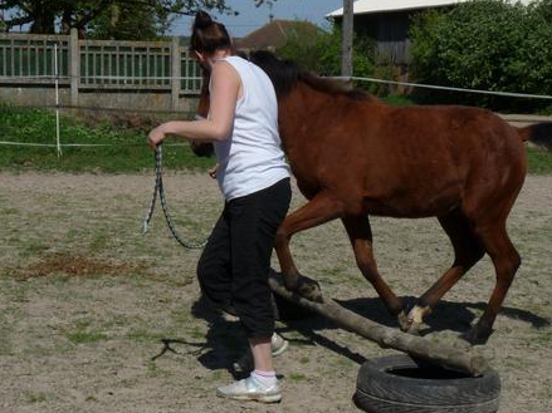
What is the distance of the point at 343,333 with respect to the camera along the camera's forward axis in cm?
605

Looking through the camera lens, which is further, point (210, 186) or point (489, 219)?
point (210, 186)

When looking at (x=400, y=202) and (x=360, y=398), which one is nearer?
(x=360, y=398)

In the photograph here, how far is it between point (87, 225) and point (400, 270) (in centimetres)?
326

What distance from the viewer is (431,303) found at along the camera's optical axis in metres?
6.01

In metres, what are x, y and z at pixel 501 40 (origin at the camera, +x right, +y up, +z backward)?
(8.02, 5.91, -33.96)

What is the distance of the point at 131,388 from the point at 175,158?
34.7 ft

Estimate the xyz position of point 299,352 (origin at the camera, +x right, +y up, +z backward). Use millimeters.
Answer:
(139, -850, -5546)

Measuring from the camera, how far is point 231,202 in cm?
449

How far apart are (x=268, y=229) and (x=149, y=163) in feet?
33.4

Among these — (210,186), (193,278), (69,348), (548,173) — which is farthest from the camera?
(548,173)

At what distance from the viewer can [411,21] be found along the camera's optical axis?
4522 cm

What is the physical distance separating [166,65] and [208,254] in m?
15.1

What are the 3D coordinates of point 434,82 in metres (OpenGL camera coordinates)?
(6.40, 5.02, -38.54)

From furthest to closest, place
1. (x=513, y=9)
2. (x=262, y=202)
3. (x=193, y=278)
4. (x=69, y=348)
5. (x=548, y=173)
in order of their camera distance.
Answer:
(x=513, y=9)
(x=548, y=173)
(x=193, y=278)
(x=69, y=348)
(x=262, y=202)

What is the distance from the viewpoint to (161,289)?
22.6 ft

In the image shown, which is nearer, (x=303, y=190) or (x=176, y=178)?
(x=303, y=190)

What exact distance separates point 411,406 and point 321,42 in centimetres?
3764

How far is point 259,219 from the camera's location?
4433 mm

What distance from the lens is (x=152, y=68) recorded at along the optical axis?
1936 centimetres

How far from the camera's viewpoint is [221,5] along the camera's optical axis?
2463cm

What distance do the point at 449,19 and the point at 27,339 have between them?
34.2 m

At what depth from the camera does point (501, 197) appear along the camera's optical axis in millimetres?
5708
